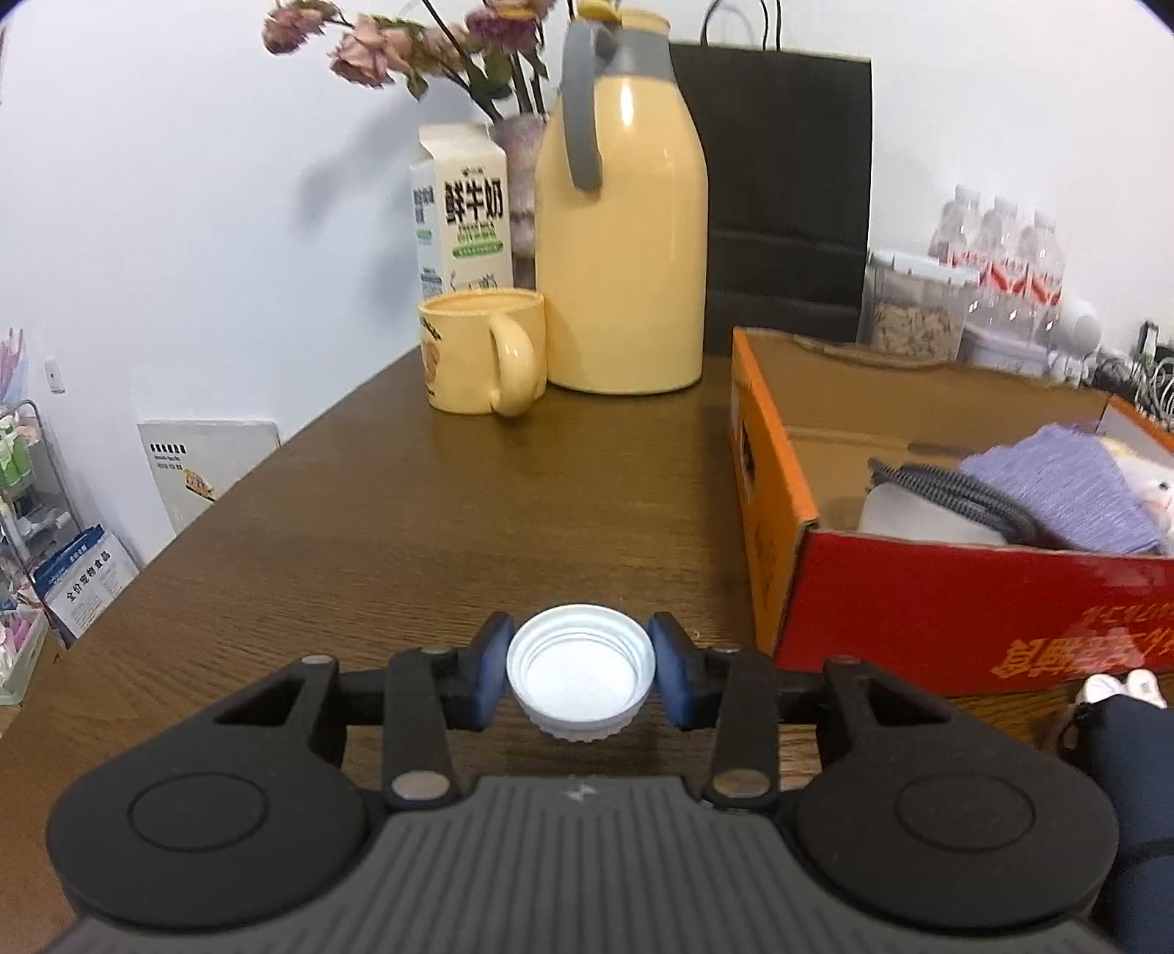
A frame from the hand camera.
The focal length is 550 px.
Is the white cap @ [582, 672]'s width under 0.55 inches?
no
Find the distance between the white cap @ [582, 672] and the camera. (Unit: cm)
12 centimeters
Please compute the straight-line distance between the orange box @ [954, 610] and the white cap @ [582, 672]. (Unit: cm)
11 centimeters
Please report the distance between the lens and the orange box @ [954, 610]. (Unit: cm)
14 centimeters
